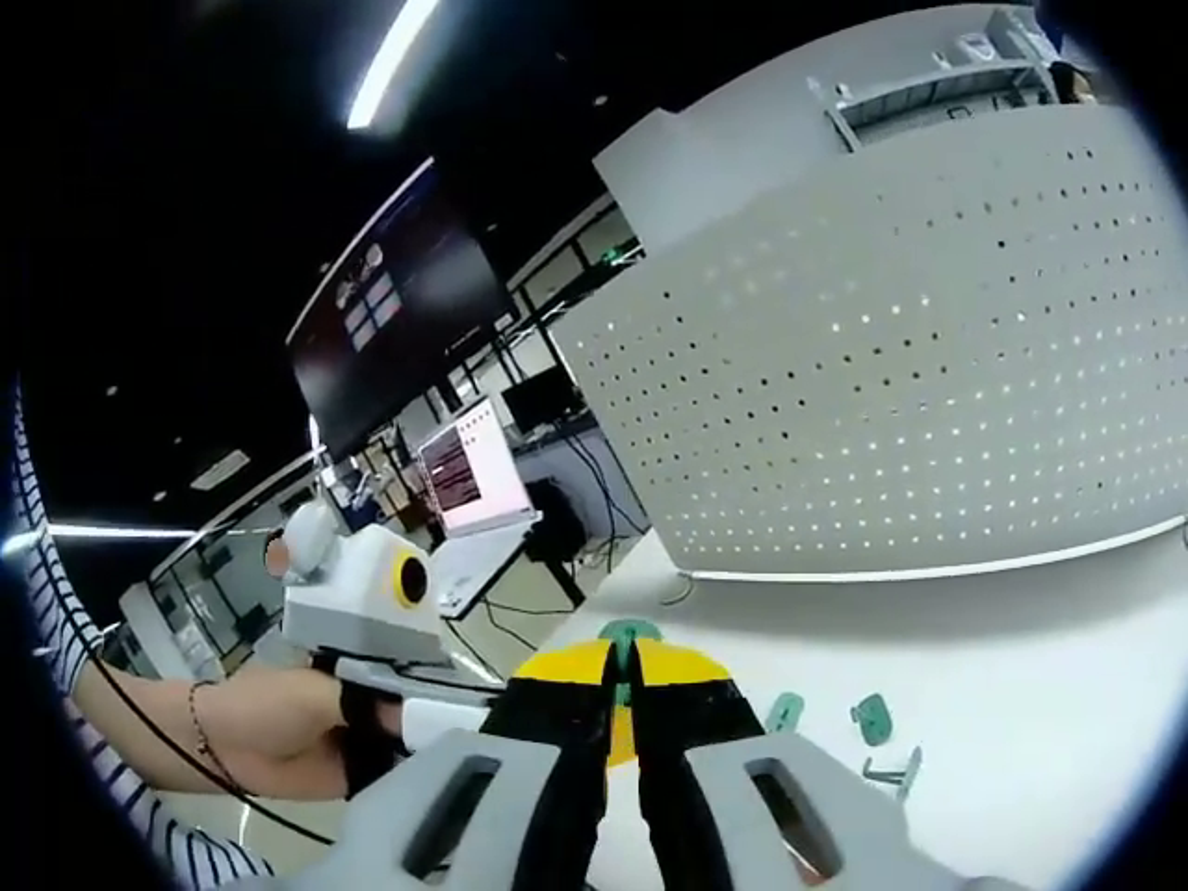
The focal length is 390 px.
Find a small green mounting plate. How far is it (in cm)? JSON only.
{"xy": [873, 715], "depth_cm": 20.0}
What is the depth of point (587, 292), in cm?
391.0
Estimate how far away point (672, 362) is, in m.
0.367
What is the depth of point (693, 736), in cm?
5.8
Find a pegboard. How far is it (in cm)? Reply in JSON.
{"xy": [914, 362], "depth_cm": 22.5}
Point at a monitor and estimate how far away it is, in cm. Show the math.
Position in the image: (546, 398)
Opposite edges: (531, 377), (553, 420)
Span in pixels = sqrt((553 - 531)^2 + (420 - 377)^2) = 48 px
True span: about 36.8 cm
Depth = focal length * true span / span in pixels = 390 * 36.8 / 48 = 299.0 cm
